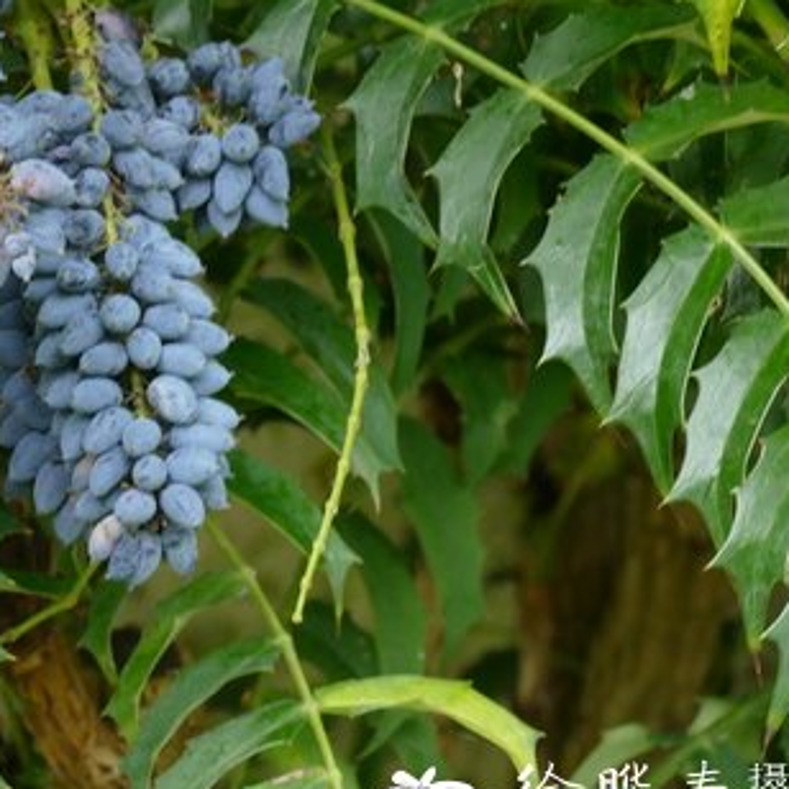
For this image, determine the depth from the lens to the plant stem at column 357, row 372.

It's roughly 96.1 centimeters from the lens.

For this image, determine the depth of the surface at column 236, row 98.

It's roughly 94.2 centimeters from the lens.

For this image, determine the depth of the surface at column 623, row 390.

It's roughly 89.5 centimeters from the lens.

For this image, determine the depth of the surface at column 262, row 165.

It's roughly 93.4 centimeters from the lens.

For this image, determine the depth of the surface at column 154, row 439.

It's roughly 85.2 centimeters from the lens.

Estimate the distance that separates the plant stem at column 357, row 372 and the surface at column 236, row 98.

Estimated: 8.8 centimeters.

